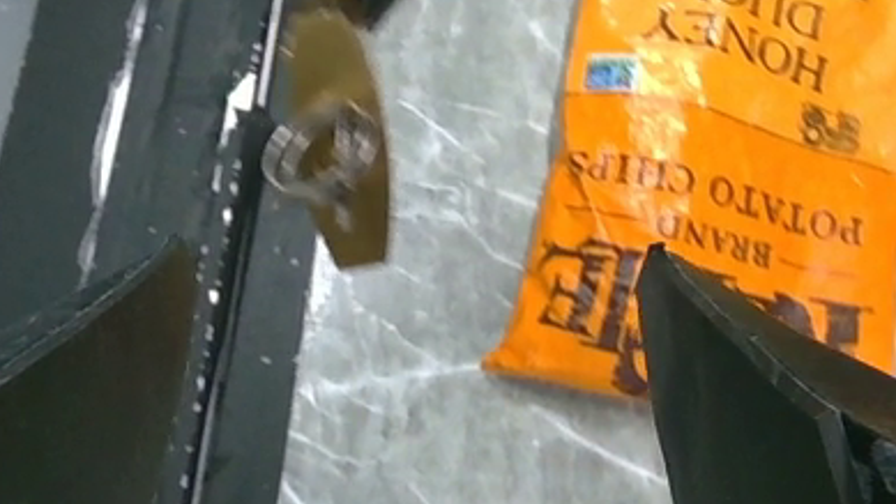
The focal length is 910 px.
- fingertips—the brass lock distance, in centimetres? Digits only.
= 3.9
